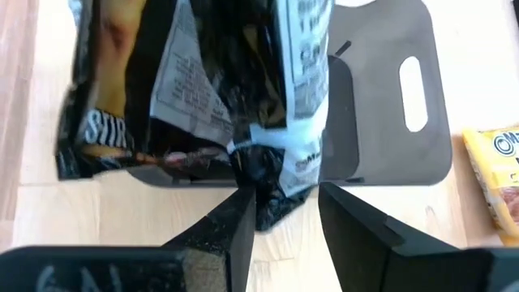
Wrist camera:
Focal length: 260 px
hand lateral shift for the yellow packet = Right 221 millimetres.
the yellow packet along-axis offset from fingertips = 148 millimetres.
